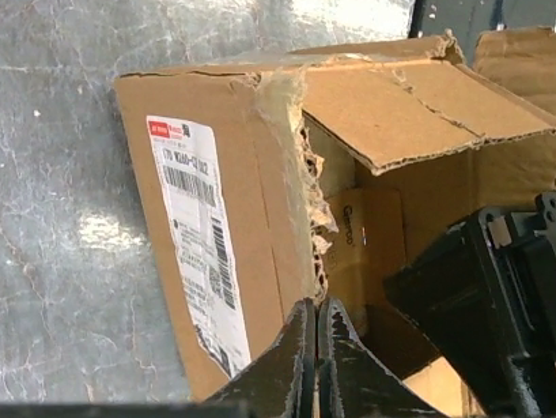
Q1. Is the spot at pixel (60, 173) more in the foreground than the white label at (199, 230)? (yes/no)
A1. no

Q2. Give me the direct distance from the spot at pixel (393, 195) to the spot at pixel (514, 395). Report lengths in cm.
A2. 15.2 cm

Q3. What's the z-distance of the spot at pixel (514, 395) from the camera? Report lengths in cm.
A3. 15.6 cm

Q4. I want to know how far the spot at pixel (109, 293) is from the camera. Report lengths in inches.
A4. 13.2 in

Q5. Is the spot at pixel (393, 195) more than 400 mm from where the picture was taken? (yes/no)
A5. no

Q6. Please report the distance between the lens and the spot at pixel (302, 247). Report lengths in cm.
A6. 14.4 cm

